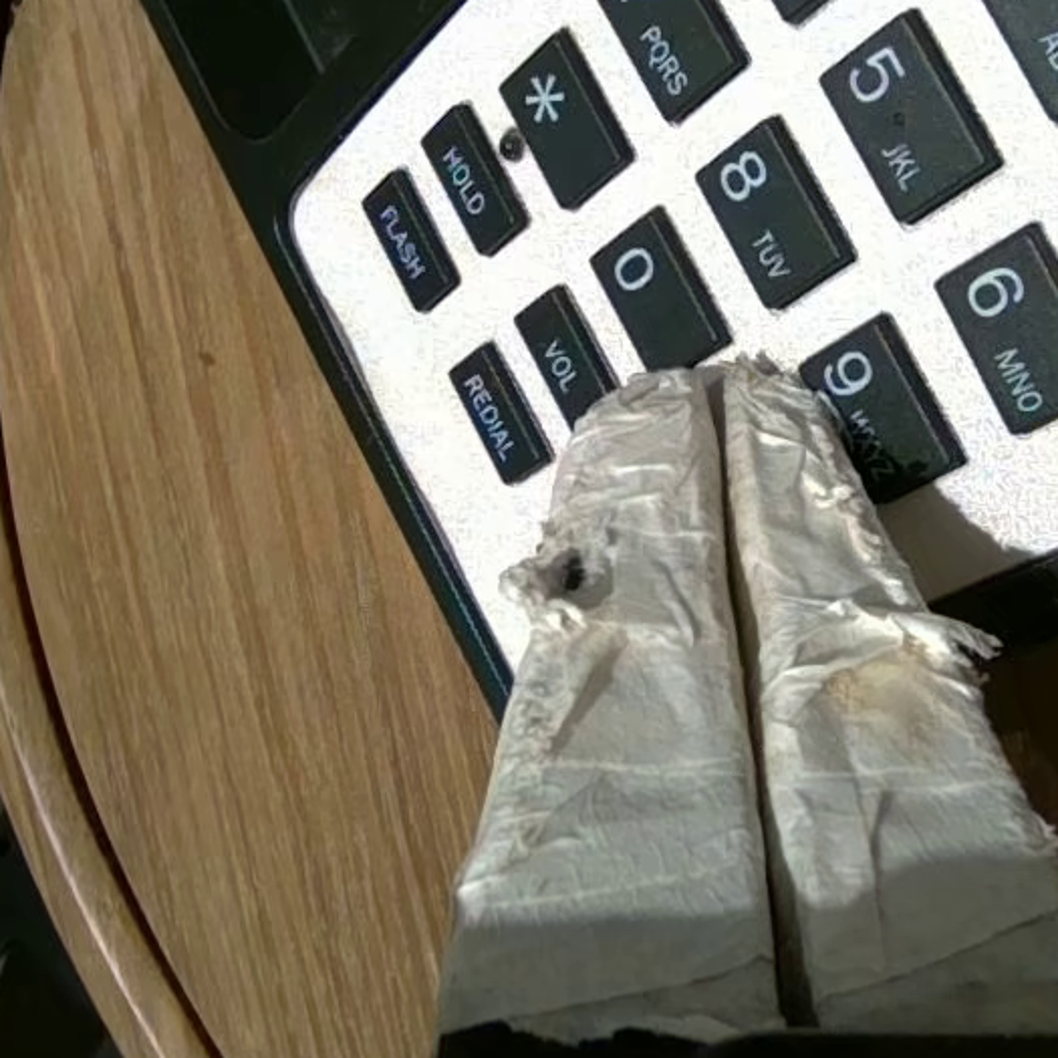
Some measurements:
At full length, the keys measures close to 1.5 centimeters.
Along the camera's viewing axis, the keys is 10.7 centimeters out.
